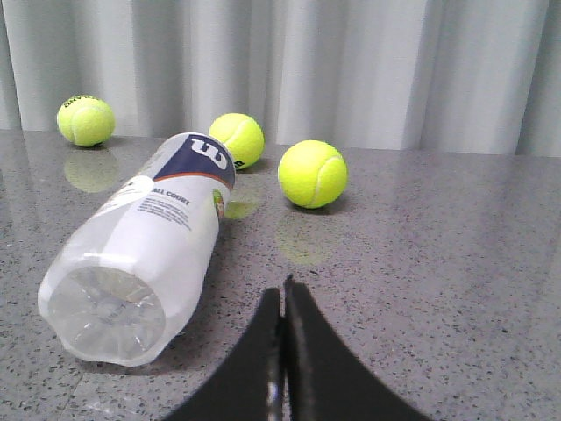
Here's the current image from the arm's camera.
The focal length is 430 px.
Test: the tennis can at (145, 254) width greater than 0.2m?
No

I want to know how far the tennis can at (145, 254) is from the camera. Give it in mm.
204mm

